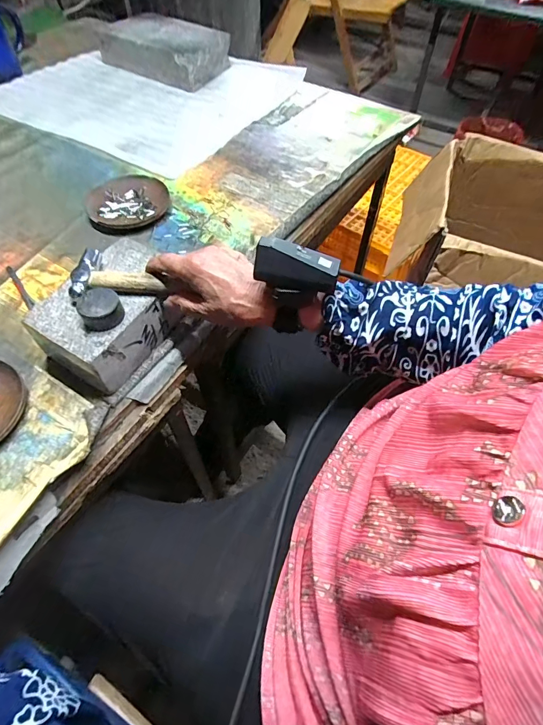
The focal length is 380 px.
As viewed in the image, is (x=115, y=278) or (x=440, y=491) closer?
(x=440, y=491)

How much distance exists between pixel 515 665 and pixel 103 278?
408 millimetres

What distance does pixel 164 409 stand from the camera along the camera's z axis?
17.08 inches

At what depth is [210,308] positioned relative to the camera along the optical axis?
0.357 m

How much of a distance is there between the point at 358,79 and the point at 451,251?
2.395 m

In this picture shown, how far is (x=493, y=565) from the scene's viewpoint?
14.4cm

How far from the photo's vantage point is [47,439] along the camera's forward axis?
14.66 inches

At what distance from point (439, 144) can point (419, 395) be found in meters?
1.984

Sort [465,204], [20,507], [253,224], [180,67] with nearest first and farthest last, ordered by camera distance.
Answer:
[20,507], [253,224], [465,204], [180,67]

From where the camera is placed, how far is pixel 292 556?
0.308 m

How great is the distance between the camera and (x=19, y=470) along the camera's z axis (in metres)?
0.355

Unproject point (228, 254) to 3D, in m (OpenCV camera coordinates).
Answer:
(-0.040, -0.100, 0.366)

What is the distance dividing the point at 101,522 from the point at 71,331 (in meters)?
0.193

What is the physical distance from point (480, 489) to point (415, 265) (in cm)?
38.7

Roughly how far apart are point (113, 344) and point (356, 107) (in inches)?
27.12

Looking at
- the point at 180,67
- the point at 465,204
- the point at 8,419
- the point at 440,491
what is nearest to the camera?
the point at 440,491

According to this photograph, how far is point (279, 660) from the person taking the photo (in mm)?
276

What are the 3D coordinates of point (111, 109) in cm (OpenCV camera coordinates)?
(-29.7, -46.8, 75.1)

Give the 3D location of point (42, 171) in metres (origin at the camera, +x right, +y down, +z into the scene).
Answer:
(-0.358, -0.296, 0.628)

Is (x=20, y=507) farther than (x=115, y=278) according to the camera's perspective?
No

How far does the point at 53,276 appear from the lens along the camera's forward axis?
1.594ft

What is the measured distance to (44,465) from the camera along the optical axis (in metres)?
0.357

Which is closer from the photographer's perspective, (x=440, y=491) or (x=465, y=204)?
(x=440, y=491)
